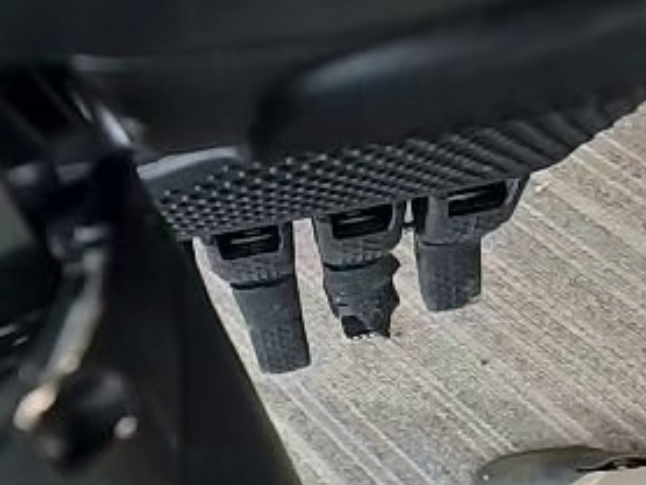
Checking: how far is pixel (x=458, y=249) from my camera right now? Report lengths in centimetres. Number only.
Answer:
15.4
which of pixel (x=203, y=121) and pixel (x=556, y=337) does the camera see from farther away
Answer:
pixel (x=556, y=337)
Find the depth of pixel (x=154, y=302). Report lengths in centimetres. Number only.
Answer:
6.5
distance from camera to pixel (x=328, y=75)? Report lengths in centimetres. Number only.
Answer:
6.7
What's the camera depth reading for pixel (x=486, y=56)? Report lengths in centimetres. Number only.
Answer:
6.7
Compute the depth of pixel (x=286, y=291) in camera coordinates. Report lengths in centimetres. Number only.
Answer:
17.5
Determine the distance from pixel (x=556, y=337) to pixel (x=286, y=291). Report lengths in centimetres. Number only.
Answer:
45.0
